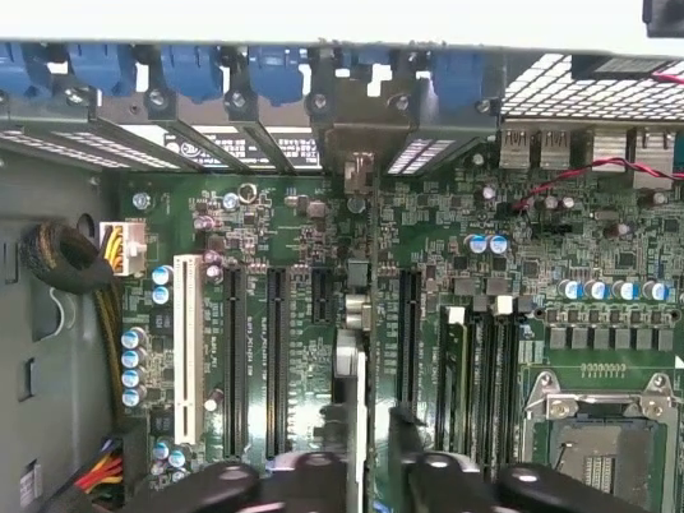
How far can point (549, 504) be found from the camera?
0.09 meters

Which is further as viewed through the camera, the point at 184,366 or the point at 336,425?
the point at 184,366

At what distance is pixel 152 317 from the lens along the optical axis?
9.17 inches

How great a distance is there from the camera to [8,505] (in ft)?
0.56

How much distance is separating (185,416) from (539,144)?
200 mm

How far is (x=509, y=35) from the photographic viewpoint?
8.5 cm

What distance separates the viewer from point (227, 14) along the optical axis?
3.30 inches

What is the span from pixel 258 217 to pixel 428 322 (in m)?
0.09

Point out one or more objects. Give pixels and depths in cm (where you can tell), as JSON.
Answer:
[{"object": "gpu", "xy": [356, 400]}, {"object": "green motherboard", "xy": [576, 245], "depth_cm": 23.6}]

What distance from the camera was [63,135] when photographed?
146 millimetres

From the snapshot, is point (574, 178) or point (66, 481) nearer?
point (66, 481)

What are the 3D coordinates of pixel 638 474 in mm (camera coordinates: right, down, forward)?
(145, 106, 240)

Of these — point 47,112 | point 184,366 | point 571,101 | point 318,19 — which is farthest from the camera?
point 184,366

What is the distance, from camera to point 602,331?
9.12 inches

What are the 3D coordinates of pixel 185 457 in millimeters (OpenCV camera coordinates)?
(-74, 96, 236)

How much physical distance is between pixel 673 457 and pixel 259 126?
250mm

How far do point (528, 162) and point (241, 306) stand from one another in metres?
0.14

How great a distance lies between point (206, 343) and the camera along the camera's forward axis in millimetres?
236
